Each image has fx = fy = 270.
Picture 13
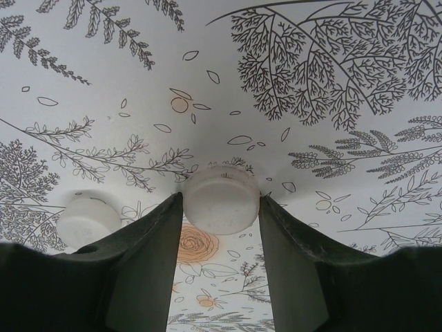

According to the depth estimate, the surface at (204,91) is 11.5 centimeters from the camera.
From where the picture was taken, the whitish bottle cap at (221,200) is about 13.4 centimeters away.
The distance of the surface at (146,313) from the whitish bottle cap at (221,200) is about 6.3 centimeters.
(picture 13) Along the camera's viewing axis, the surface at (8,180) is 14.6 centimeters out.
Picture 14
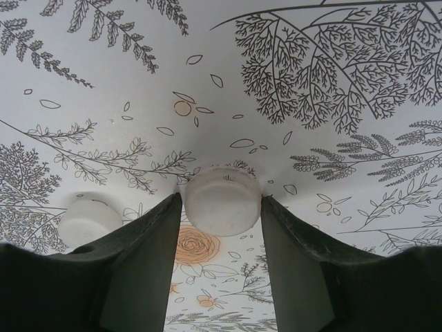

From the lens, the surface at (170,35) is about 10.2 centimeters away.
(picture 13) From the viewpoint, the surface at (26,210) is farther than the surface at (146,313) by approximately 7.7 centimeters.
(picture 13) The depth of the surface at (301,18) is 9.8 centimeters.
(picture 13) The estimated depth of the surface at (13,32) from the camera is 10.3 centimeters.
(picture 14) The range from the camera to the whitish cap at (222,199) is 13.3 centimeters.
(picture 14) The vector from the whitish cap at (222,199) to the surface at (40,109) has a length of 9.2 centimeters.
